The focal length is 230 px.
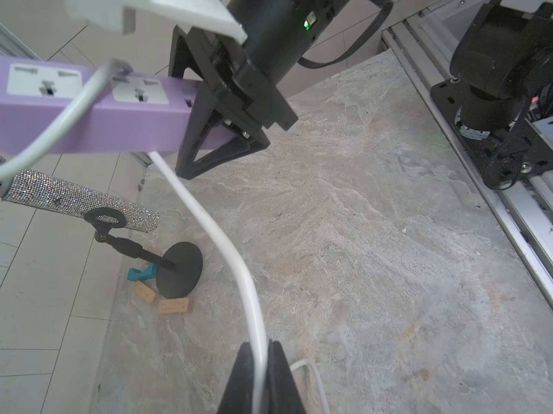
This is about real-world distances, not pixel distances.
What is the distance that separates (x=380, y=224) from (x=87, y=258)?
60.8 centimetres

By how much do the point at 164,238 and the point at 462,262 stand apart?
0.555 meters

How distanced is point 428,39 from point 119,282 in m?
0.842

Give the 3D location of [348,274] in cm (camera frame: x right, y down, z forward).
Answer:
(10.7, 9.6, 35.5)

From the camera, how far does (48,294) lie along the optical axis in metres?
0.414

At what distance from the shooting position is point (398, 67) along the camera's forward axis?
50.9cm

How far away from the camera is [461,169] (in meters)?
0.370

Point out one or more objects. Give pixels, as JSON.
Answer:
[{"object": "cord", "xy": [226, 251]}]

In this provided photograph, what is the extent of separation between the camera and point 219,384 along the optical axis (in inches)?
13.56

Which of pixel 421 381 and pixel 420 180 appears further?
pixel 420 180

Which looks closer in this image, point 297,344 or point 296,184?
point 297,344

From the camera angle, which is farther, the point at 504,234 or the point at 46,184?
the point at 504,234

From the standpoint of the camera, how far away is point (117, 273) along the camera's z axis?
54.6 cm

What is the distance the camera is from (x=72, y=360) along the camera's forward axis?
41.6 cm

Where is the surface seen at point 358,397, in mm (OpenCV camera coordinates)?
(101, 220, 284)

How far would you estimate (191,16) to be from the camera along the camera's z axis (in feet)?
0.413

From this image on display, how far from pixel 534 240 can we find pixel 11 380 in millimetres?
777

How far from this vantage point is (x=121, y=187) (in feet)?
2.040
